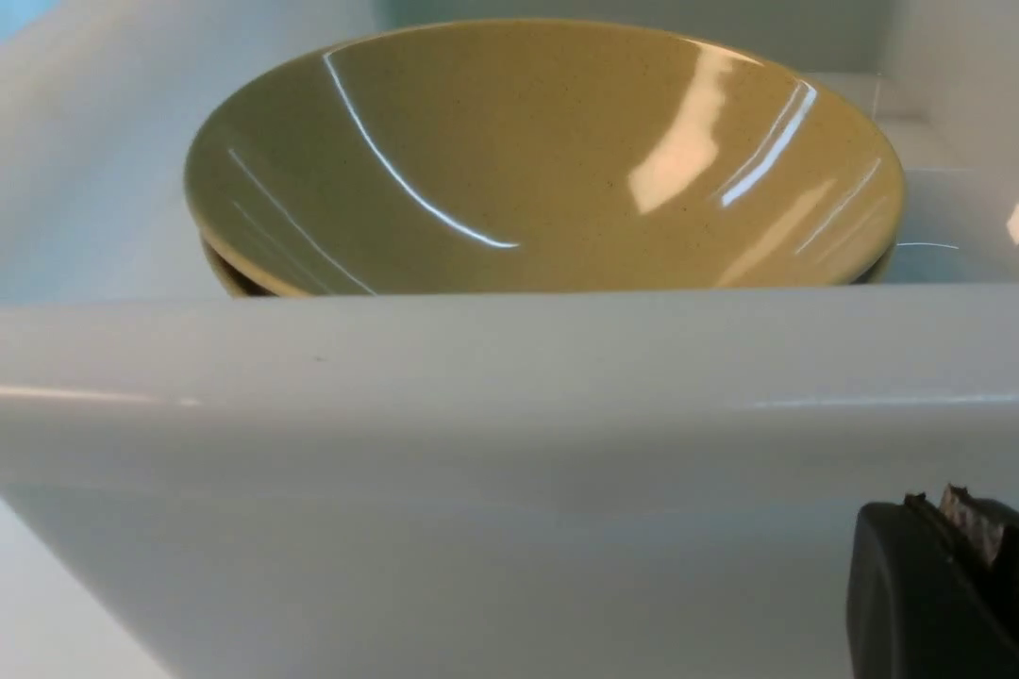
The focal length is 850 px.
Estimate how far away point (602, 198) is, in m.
0.372
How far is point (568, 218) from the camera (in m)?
0.370
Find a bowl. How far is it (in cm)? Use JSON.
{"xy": [530, 154], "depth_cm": 37.1}
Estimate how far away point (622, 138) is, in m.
0.374
